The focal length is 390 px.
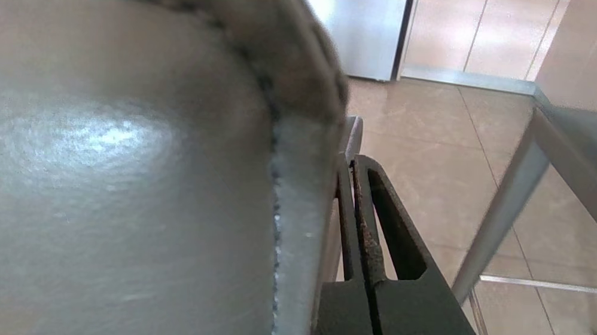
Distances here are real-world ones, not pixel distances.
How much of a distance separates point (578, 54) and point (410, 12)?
798mm

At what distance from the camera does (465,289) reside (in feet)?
2.19

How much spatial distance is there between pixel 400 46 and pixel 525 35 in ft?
1.91

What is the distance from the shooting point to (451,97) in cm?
184.1

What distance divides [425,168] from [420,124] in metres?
0.32

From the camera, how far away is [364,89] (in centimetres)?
182.2

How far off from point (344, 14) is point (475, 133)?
2.761 feet

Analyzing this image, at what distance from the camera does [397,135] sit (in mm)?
1508

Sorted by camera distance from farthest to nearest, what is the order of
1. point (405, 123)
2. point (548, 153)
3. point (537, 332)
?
point (405, 123)
point (537, 332)
point (548, 153)

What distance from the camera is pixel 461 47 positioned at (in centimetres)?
186.6

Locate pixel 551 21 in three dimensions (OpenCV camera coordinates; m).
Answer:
(1.160, -0.671, 1.705)

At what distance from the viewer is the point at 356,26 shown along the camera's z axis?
1884mm

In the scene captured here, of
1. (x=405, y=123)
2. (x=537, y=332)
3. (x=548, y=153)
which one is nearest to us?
(x=548, y=153)

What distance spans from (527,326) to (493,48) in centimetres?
143.8

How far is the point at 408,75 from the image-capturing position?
199.0cm

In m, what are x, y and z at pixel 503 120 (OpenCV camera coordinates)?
(0.918, -0.208, 1.668)

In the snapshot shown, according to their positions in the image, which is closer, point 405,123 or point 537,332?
point 537,332

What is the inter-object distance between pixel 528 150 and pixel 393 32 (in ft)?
4.85

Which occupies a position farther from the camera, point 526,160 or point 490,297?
point 490,297

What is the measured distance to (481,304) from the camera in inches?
35.12

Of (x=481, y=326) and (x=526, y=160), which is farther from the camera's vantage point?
(x=481, y=326)

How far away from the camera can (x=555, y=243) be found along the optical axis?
108.1 centimetres

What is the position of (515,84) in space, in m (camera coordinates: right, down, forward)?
(1.102, -0.422, 1.900)
